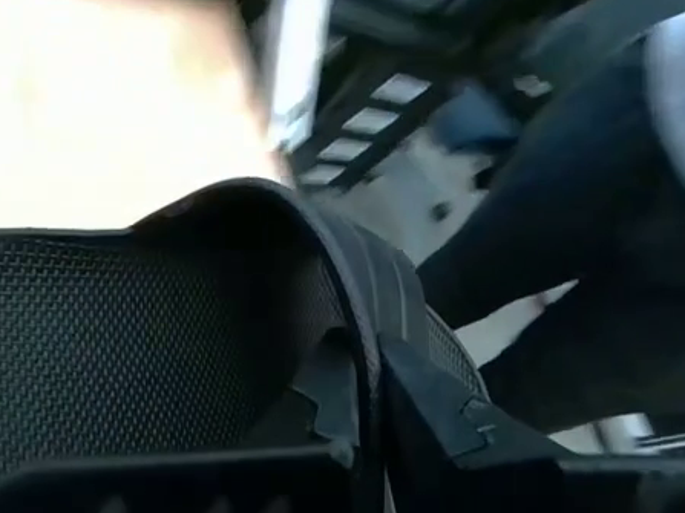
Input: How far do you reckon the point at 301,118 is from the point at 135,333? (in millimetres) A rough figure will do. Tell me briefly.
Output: About 189 mm apart.
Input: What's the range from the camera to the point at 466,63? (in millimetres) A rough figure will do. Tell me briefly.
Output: It's 458 mm away.
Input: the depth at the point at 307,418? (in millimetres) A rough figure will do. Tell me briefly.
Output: About 66 mm.
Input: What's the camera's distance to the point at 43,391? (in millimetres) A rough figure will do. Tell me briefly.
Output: It's 136 mm away.
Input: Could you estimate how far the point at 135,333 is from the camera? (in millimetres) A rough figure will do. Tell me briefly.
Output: That's 149 mm.
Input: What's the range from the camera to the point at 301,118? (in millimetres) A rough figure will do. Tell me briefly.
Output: It's 300 mm away.
